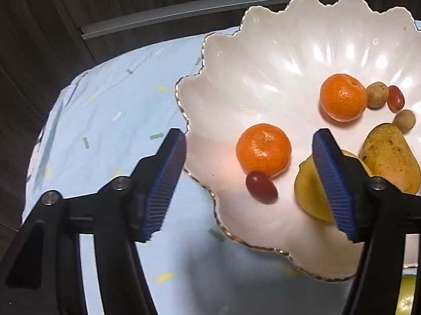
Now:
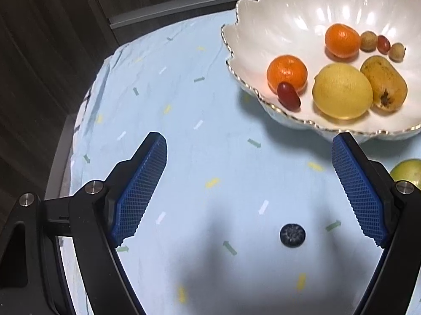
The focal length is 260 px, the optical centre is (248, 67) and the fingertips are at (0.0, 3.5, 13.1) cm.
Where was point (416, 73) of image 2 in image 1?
out of view
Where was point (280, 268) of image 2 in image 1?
out of view
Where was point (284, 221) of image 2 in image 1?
out of view
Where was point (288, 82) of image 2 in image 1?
[262, 171]
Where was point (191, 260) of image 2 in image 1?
out of view
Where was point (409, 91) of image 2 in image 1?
out of view
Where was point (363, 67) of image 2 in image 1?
[367, 145]
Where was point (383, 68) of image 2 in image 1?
[395, 150]
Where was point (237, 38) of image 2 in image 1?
[196, 99]
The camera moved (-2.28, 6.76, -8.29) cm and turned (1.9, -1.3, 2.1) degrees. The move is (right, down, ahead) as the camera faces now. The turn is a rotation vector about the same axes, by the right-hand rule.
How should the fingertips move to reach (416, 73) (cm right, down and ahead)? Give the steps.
Match in image 1: out of view, so can't triangulate
Depth ~ 27.8 cm
Right of the camera ~ 21.2 cm
Down from the camera ~ 0.7 cm
Offset = (right, down, depth) - fingertips = (21.2, 0.7, 27.8) - (0.0, 3.5, 13.1) = (21.2, -2.8, 14.7) cm
Between the fingers? no
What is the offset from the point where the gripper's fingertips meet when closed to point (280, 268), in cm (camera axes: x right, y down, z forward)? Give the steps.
Match in image 1: out of view, so can't triangulate
Depth ~ 16.3 cm
Right of the camera ~ 2.6 cm
Down from the camera ~ 16.4 cm
Offset = (right, down, depth) - fingertips = (2.6, 16.4, 16.3) - (0.0, 3.5, 13.1) = (2.6, 12.9, 3.2) cm
Between the fingers? no
